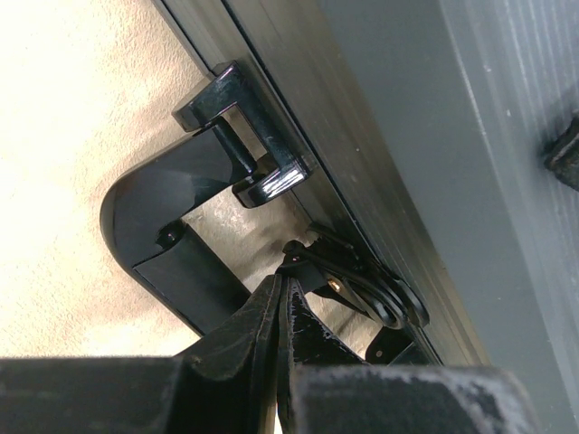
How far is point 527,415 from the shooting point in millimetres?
30

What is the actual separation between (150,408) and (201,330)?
4.69 inches

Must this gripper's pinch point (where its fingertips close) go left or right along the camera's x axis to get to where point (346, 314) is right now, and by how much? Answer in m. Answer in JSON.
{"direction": "right", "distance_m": 0.031}

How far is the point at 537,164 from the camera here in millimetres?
70

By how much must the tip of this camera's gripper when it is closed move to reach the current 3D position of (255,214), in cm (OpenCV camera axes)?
(-1.1, -2.6, 0.9)

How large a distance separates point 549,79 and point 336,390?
65mm

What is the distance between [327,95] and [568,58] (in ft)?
0.139

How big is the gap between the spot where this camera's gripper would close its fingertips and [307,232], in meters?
0.021

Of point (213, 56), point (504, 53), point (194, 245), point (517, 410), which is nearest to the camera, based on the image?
point (517, 410)

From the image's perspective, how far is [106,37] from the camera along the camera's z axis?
12.1 centimetres

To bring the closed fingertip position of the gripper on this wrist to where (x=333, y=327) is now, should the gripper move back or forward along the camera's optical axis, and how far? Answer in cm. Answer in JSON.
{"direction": "forward", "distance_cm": 4.3}

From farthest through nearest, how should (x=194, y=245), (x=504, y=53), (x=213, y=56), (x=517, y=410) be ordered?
(x=194, y=245) → (x=213, y=56) → (x=504, y=53) → (x=517, y=410)

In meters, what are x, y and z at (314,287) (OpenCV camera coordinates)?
(0.010, 0.028, 0.153)

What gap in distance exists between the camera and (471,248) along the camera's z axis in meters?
0.077

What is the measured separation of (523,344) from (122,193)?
0.374ft

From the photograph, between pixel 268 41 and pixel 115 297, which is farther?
pixel 115 297

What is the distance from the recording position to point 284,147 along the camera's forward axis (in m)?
0.108

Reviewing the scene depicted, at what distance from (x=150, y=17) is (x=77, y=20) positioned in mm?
21

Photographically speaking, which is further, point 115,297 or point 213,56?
point 115,297

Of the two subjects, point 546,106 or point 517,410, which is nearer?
point 517,410

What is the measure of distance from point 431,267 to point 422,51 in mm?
49

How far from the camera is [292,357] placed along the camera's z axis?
7.3 centimetres

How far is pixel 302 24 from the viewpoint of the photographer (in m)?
0.062

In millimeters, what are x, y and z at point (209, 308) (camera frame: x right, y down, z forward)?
(-28, 33, 139)

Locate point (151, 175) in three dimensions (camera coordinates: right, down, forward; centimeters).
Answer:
(-3.8, -1.1, 11.0)

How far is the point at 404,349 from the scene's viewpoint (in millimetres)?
153

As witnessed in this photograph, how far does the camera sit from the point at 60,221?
0.129 m
